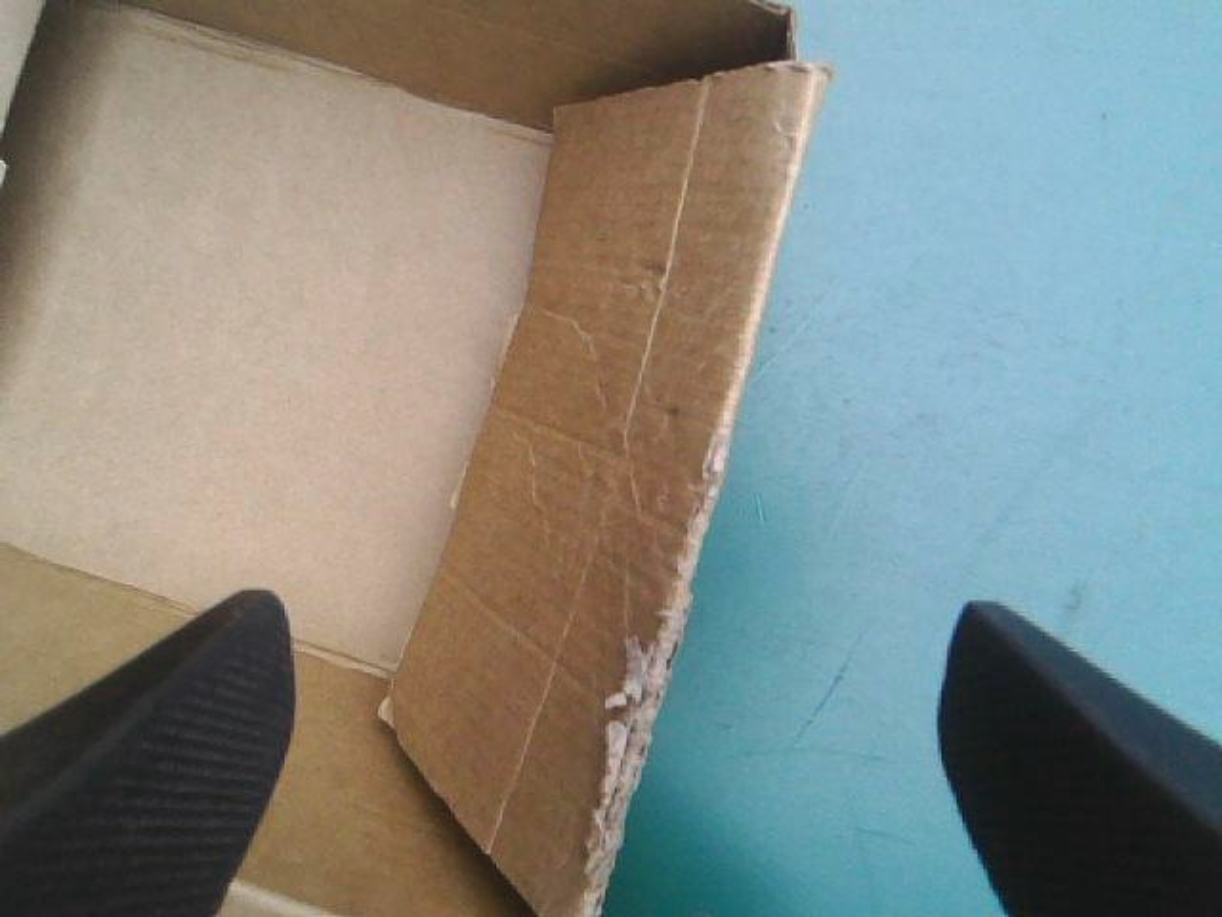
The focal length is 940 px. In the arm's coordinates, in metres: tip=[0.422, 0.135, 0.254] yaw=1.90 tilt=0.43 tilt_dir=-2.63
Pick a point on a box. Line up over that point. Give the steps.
Box: pixel (287, 214)
Going straight down, the gripper lands at: (656, 552)
Error right in the picture ≈ -0.114 m
Error up in the picture ≈ 0.101 m
Picture right, in the arm's axes = (cos(yaw), sin(yaw)) = (cos(1.90), sin(1.90)) = (-0.323, 0.946)
Picture up, in the arm's axes = (-sin(yaw), cos(yaw)) = (-0.946, -0.323)
Move = error right × picture right + error up × picture up = -0.114 × (-0.323, 0.946) + 0.101 × (-0.946, -0.323) = (-0.059, -0.140) m
Target = tip + move = (0.422, 0.135) + (-0.059, -0.140) = (0.363, -0.005) m
Length of the move = √((-0.059)² + (-0.140)²) = 0.152 m
Lined up already (within 0.02 m)? 0.152 ≥ 0.02, so no
